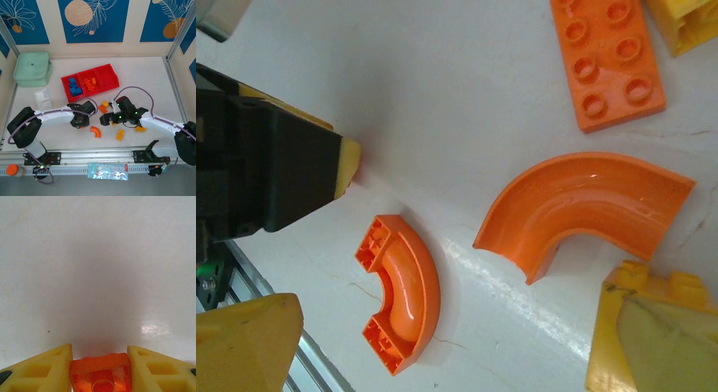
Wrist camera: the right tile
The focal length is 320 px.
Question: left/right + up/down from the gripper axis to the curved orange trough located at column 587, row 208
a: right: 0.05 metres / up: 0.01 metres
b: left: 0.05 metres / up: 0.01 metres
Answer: a: right: 0.05 metres / up: 0.01 metres

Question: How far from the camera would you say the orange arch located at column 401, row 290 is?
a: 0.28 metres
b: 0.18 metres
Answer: b: 0.18 metres

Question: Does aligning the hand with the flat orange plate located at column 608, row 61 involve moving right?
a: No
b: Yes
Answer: b: Yes

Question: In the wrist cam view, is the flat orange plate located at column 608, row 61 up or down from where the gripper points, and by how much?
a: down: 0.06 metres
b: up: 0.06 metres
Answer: b: up: 0.06 metres

